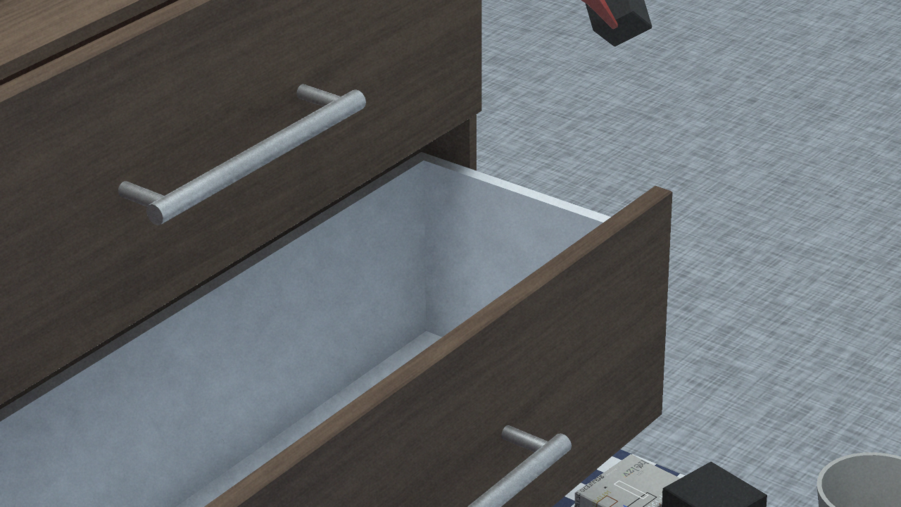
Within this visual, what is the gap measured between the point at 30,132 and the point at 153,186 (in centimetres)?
9.6

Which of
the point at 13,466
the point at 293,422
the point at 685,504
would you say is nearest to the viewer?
the point at 13,466

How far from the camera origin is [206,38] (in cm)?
112.1

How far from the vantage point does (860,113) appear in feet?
13.048

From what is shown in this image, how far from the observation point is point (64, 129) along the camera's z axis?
1.058 meters

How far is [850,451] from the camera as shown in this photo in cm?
308.9

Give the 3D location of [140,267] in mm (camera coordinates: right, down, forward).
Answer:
(-155, 7, 1133)

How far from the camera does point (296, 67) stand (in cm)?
118.7

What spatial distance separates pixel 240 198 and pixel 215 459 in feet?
0.613

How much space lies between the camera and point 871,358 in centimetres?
329.3

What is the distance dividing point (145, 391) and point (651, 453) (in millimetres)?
1926

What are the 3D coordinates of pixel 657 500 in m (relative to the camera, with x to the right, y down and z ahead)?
(0.139, 0.166, 1.526)

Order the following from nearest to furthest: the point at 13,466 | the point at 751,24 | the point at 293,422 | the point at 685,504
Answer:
the point at 13,466 → the point at 293,422 → the point at 685,504 → the point at 751,24

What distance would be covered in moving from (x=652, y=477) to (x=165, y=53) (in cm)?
58.4

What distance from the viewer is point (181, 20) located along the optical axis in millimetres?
1101

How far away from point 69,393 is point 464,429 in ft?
0.672

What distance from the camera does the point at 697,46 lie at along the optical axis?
422.2cm

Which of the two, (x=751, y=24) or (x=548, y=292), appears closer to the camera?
(x=548, y=292)

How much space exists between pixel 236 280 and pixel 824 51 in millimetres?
3076

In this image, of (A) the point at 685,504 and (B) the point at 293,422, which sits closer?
(B) the point at 293,422

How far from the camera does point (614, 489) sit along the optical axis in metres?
1.537

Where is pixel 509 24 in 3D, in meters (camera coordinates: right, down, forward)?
(0.113, -0.434, 4.313)

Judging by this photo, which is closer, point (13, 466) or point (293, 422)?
point (13, 466)
